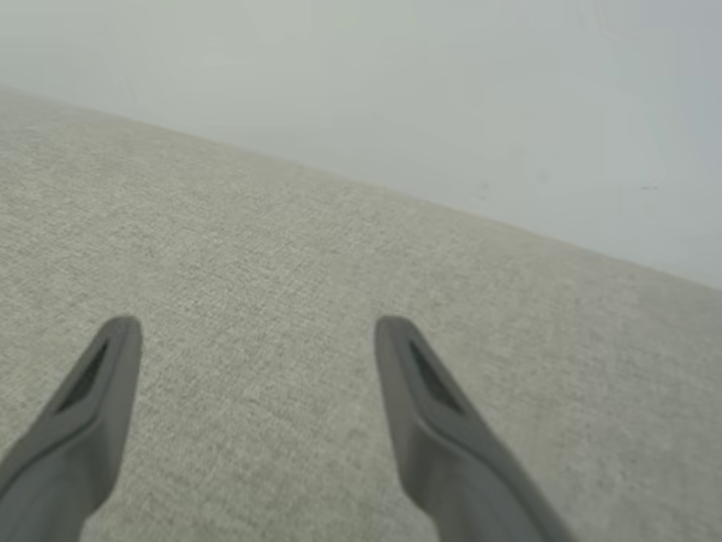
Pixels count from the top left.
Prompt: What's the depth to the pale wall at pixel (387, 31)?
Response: It's roughly 48.5 centimetres from the lens.

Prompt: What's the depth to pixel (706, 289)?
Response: It's roughly 28.2 centimetres from the lens.

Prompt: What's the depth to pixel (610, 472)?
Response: It's roughly 16.3 centimetres from the lens.

